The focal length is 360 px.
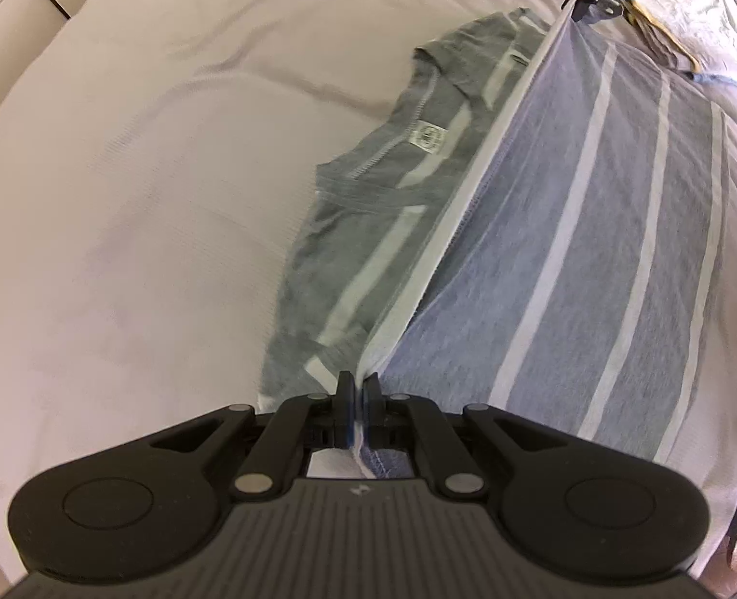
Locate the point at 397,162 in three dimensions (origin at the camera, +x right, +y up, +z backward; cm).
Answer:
(2.4, 11.2, -28.0)

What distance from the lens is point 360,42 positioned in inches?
12.13

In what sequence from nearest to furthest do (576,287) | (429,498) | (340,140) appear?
(429,498) < (576,287) < (340,140)

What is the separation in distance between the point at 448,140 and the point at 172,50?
0.37 m

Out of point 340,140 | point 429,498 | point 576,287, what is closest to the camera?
point 429,498

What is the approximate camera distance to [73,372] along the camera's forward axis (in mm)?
264

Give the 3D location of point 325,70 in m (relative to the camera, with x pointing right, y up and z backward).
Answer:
(-0.043, 0.229, -0.306)

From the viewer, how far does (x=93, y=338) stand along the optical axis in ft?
0.89

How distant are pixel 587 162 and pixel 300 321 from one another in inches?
10.61

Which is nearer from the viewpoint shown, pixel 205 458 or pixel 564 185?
pixel 205 458

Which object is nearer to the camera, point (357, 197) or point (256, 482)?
point (256, 482)

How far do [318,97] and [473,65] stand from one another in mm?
157

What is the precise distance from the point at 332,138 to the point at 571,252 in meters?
0.22

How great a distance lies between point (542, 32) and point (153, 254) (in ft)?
1.58

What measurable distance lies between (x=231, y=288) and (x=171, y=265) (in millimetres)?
65

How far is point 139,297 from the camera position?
0.913 feet

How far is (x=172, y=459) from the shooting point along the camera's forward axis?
6.1 cm

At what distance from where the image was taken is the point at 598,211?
245 millimetres

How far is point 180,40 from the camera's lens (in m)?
0.33

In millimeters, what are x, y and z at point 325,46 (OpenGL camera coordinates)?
(-45, 268, -311)

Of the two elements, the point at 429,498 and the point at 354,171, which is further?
the point at 354,171

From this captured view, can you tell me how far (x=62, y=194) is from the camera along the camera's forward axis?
29.8 cm

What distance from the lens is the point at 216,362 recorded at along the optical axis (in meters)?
0.27
